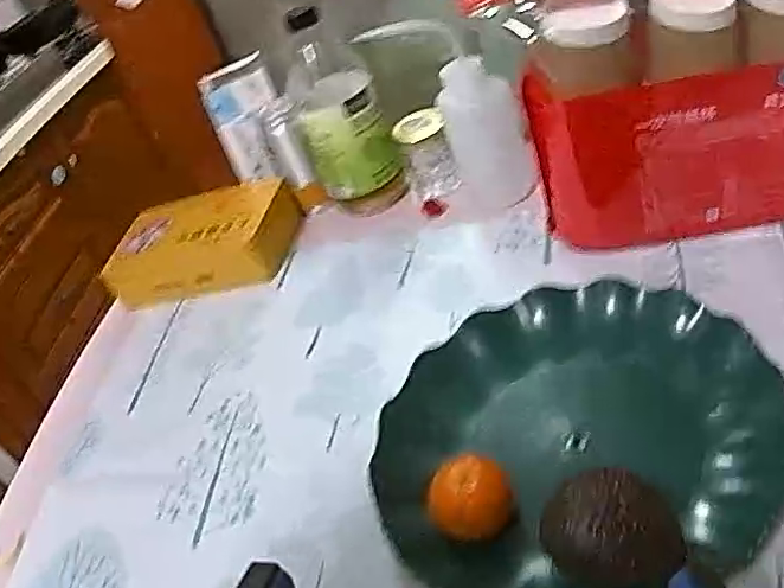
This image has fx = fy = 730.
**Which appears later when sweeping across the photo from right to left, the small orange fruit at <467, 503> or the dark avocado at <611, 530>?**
the small orange fruit

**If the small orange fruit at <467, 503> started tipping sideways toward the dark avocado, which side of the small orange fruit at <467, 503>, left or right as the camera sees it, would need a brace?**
right

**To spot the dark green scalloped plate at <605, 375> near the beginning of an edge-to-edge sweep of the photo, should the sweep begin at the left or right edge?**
right

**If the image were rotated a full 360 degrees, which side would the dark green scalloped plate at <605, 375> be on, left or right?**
right

